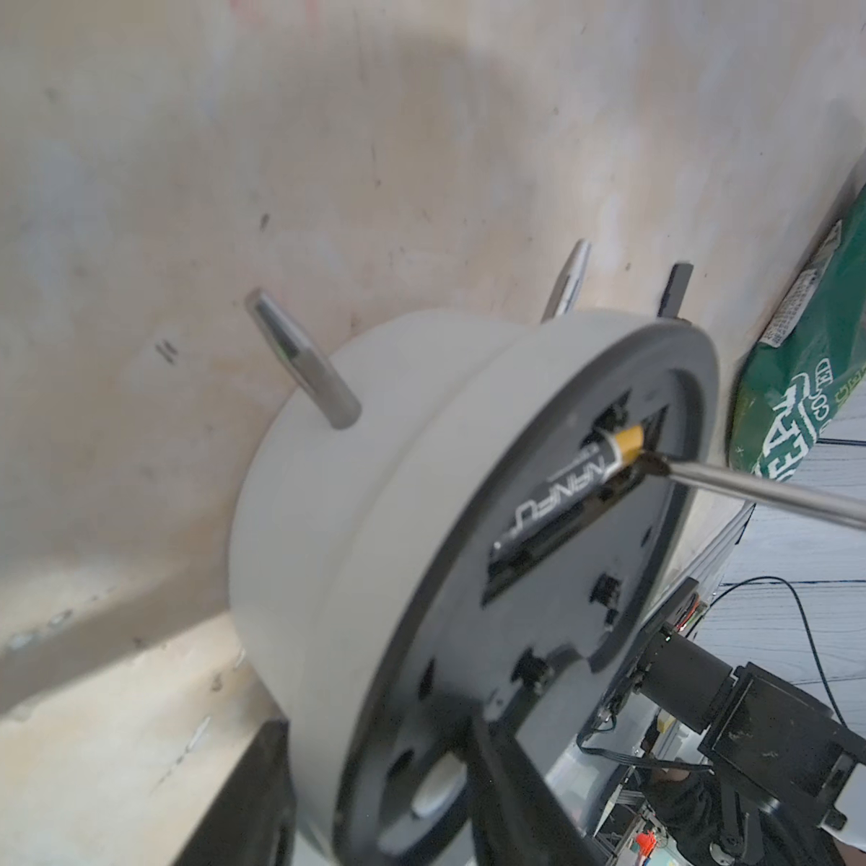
Do I correct left or right to get aligned with the dark green foil bag @ (815, 350)? Answer: Going by the photo, right.
How far forward, along the gripper's axis, is the dark green foil bag @ (815, 350) from the tips of the jaws? Answer: The dark green foil bag @ (815, 350): 9in.
